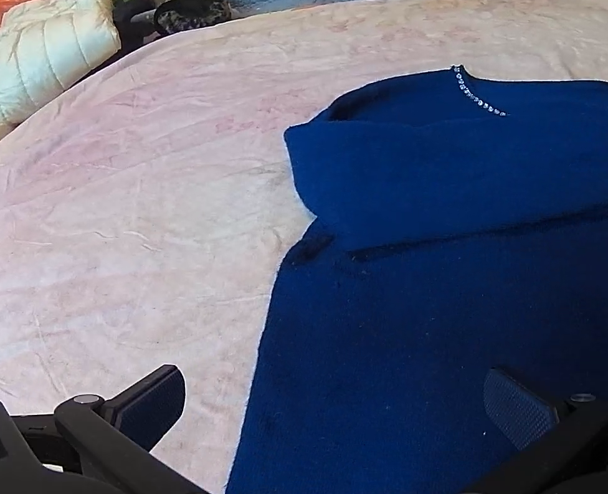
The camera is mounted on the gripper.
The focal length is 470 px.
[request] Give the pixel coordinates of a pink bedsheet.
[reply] (92,230)
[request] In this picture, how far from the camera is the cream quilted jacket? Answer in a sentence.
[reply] From the look of it, the cream quilted jacket is 26.3 in from the camera.
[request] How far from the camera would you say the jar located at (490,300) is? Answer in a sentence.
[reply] This image doesn't seem to have a jar in it.
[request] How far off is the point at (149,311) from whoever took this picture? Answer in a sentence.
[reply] The distance from the camera to the point at (149,311) is 10.9 in.
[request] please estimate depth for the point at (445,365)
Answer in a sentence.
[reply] Looking through the camera, the point at (445,365) is about 8.0 in away.
